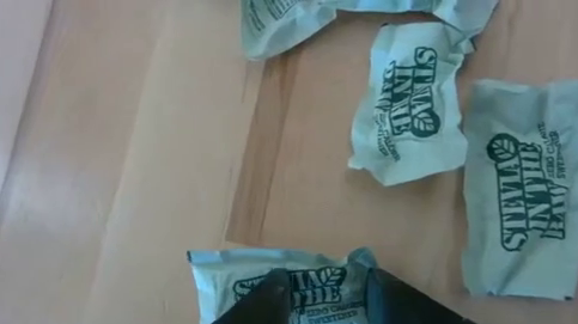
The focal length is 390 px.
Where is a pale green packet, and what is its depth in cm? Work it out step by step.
Location: (407, 138)
Edges: (362, 101), (458, 106)
Apparent span = √((458 − 362)² + (106 − 101)²) = 96 px
Real span ≈ 2.8 cm
Distance from the camera = focal length × real span ÷ apparent span = 390 × 2.8 ÷ 96 = 11.4 cm
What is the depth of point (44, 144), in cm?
14.2
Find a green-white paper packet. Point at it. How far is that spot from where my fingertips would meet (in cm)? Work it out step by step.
Where the fingertips would meet: at (331, 286), depth ≈ 11.0 cm
Green-white paper packet: at (527, 121), depth ≈ 10.2 cm
Ahead = object depth − fingertip depth = 10.2 − 11.0 = -0.8 cm
Right of the fingertips ≈ 5.1 cm
Down from the fingertips ≈ -4.5 cm
Total distance = √(ahead² + right² + down²) = √((-0.8)² + 5.1² + (-4.5)²) = 6.8 cm
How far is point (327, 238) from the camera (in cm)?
11.5
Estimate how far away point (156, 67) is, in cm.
13.7
